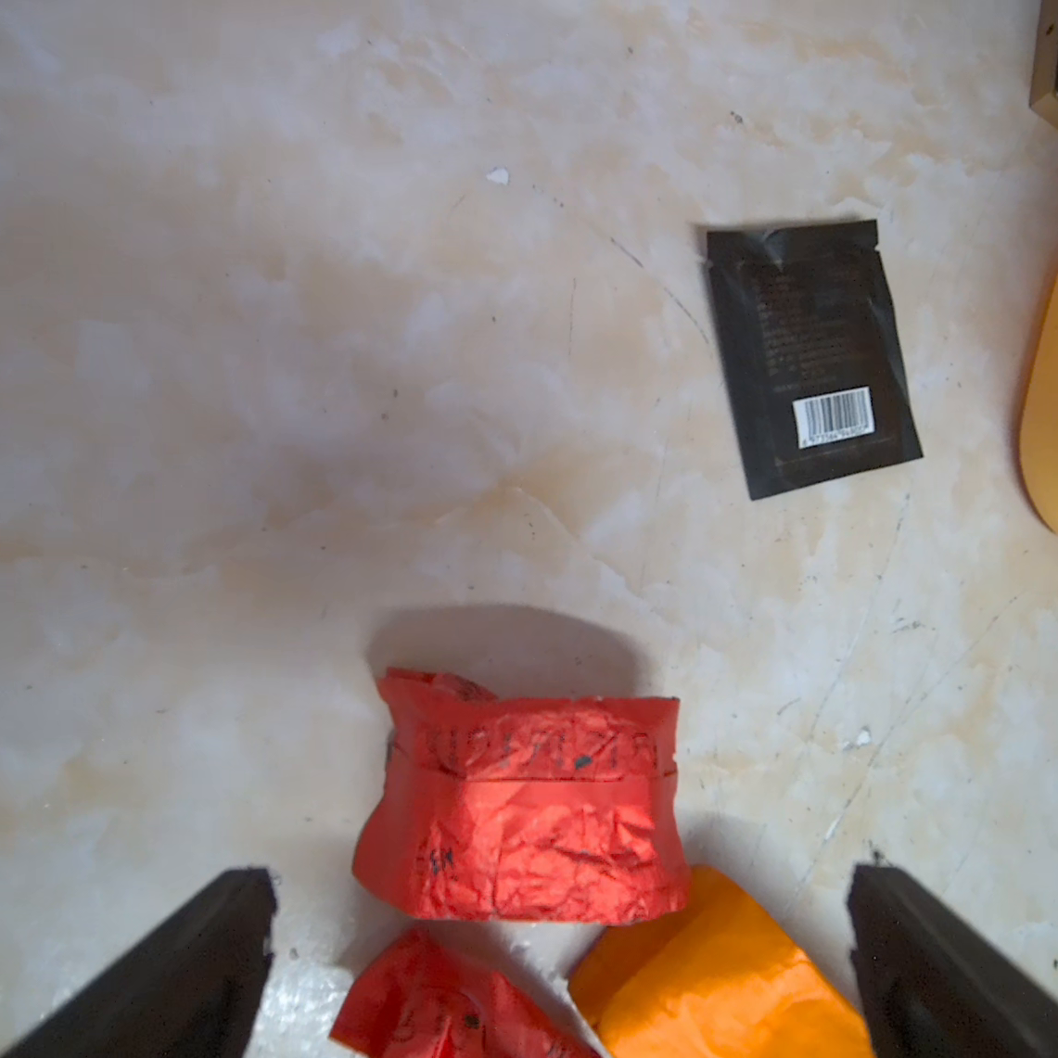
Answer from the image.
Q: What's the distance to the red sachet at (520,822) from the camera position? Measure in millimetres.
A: 158mm
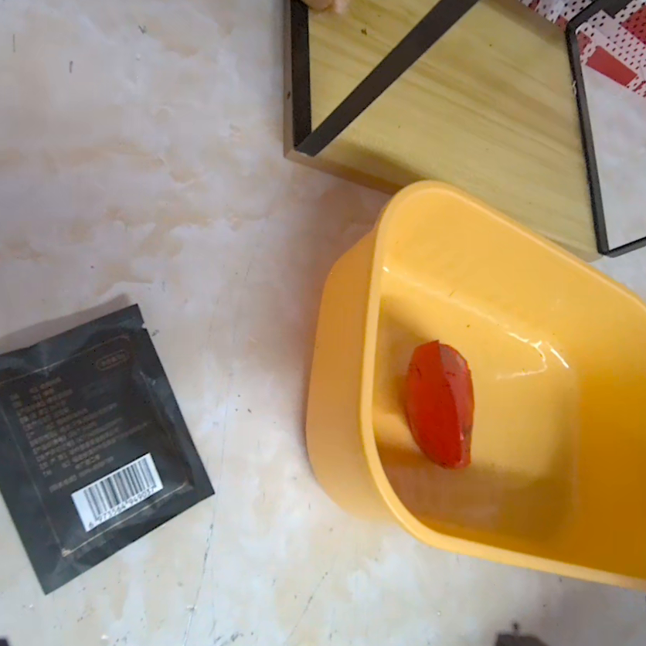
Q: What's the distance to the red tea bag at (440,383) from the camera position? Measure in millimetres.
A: 251mm
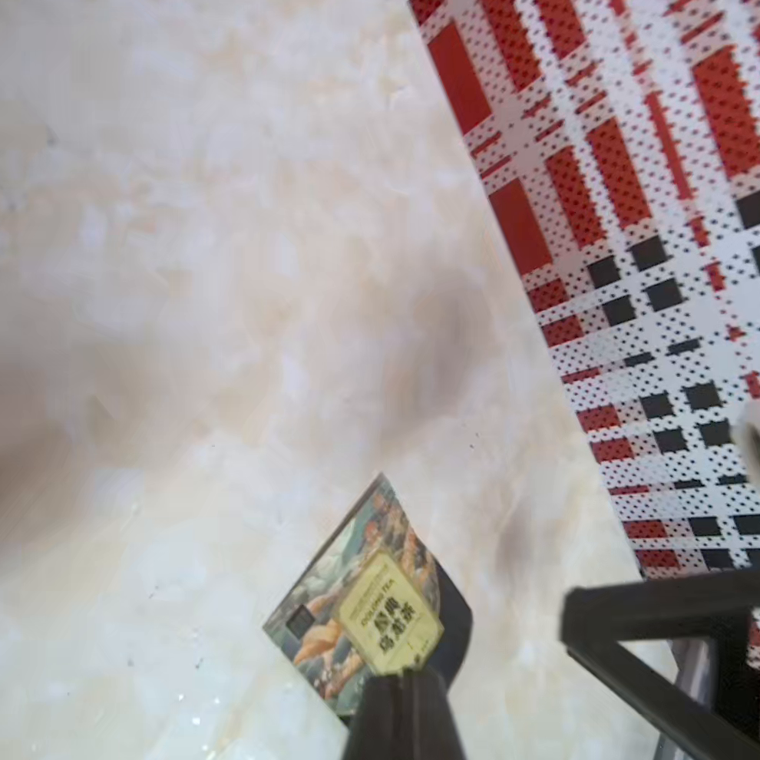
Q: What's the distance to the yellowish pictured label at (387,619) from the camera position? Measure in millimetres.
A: 227mm
